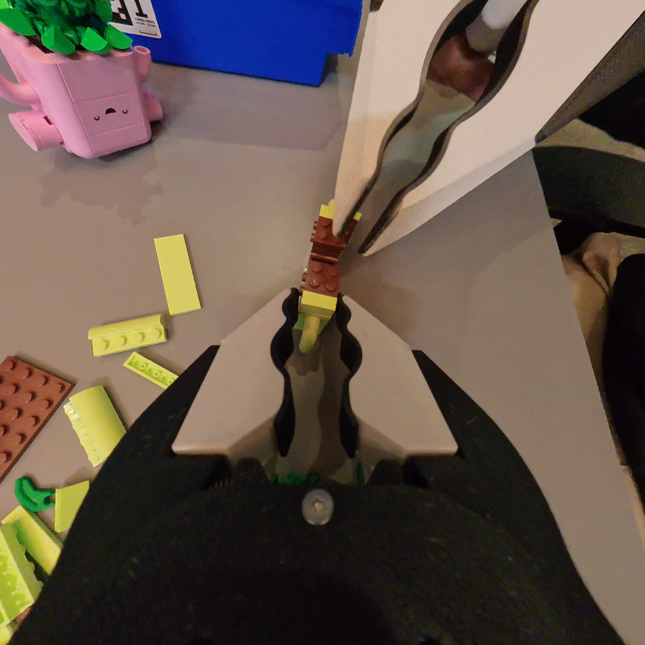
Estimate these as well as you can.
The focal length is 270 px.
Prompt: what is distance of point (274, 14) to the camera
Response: Approximately 6.8 in.

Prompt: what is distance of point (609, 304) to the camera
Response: Approximately 9.8 in.

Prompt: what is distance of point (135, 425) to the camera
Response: Approximately 2.7 in.

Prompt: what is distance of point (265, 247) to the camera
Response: Approximately 6.8 in.

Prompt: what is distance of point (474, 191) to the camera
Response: Approximately 8.6 in.

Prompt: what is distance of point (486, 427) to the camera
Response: Approximately 2.7 in.

